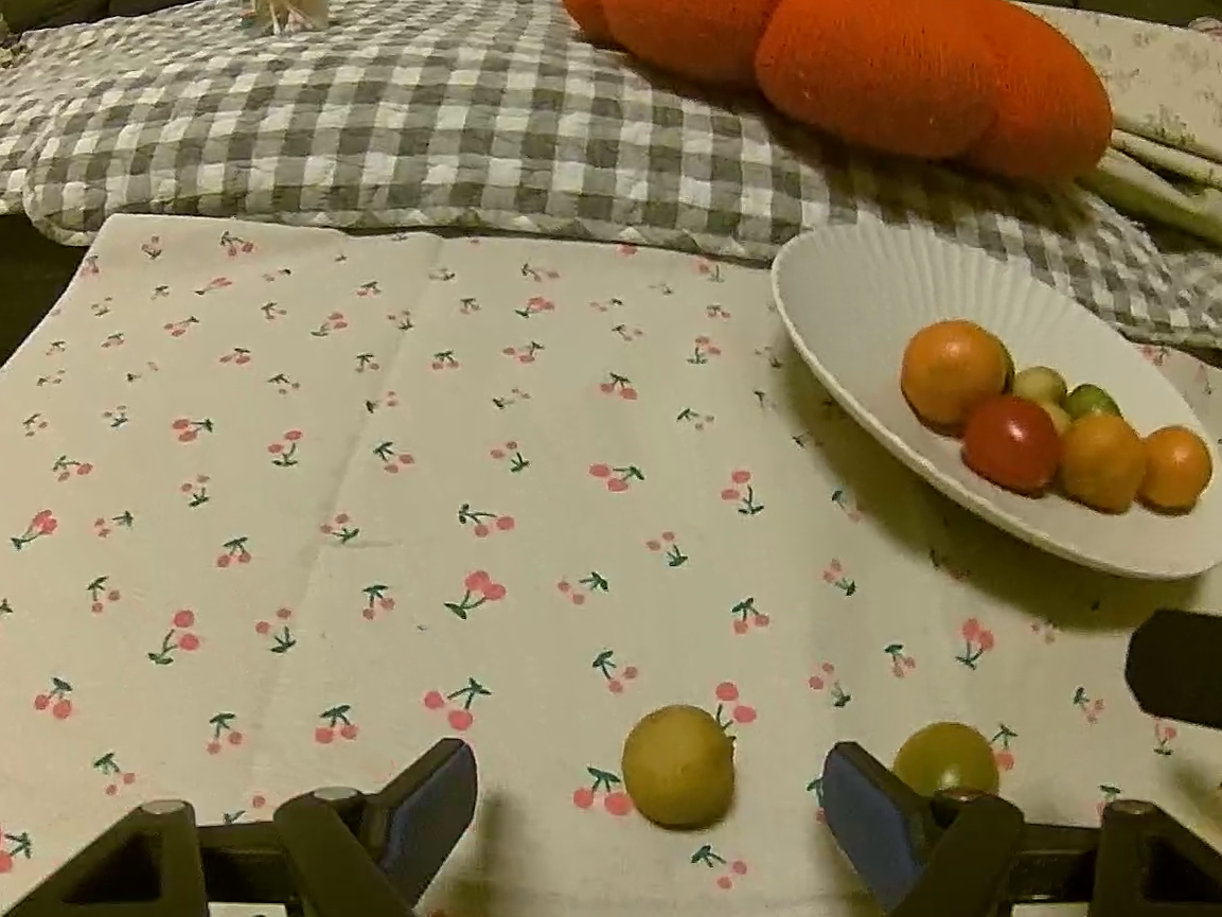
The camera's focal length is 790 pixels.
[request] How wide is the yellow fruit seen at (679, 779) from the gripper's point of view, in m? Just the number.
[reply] 0.025
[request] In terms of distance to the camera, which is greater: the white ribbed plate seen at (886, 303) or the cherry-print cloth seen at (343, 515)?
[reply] white ribbed plate
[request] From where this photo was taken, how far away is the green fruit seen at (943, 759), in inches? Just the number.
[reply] 6.8
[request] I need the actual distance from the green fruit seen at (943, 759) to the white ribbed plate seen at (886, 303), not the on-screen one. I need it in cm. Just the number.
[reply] 21.3
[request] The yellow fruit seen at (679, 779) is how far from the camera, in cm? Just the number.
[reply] 16.7
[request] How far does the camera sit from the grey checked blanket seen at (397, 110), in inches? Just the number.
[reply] 12.7
